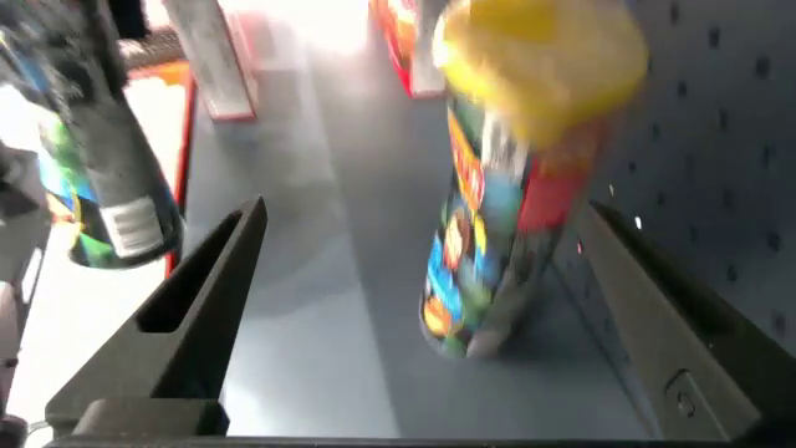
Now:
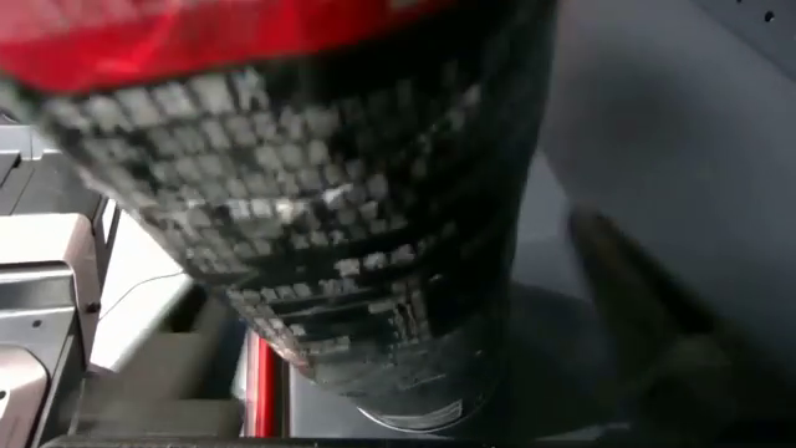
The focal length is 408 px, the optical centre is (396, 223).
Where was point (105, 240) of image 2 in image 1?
[24, 302]
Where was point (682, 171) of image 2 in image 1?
hidden
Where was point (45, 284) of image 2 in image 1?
out of view
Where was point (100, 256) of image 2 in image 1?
[19, 317]
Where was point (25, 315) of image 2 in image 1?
out of view
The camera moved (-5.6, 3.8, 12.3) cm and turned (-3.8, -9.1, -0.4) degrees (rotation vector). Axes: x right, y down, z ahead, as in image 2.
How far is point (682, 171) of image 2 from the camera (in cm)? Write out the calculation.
Same point in image 1: hidden, so can't triangulate
Estimated depth: about 20.6 cm
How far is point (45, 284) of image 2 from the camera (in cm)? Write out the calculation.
Same point in image 1: out of view, so can't triangulate
Estimated depth: about 33.8 cm
